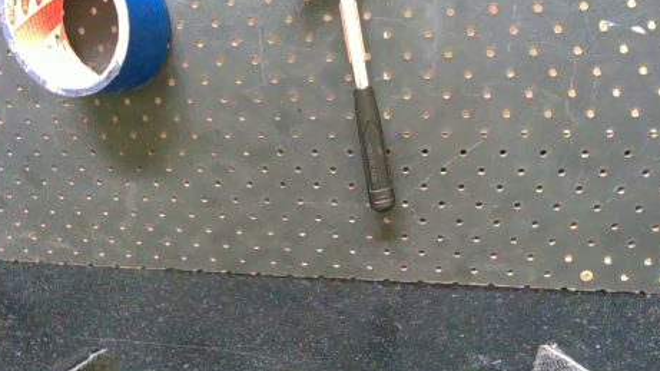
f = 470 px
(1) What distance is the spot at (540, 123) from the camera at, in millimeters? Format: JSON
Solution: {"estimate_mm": 300}
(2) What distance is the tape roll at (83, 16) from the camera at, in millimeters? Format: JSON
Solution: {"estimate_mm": 331}
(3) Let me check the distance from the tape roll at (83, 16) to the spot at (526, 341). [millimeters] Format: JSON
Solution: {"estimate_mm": 370}
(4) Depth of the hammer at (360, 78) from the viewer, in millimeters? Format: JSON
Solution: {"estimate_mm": 306}
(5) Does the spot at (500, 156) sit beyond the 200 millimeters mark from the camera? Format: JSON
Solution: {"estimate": true}
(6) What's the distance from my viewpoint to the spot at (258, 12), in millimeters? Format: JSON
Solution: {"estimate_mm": 310}
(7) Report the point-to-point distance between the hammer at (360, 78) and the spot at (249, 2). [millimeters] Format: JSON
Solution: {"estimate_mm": 87}
